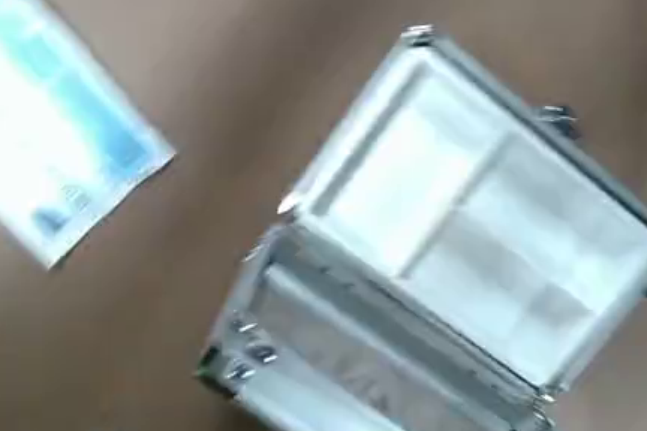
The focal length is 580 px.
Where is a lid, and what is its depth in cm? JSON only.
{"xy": [474, 211], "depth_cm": 44.1}
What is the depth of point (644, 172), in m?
0.532
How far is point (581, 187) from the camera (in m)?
0.418
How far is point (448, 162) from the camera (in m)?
0.434
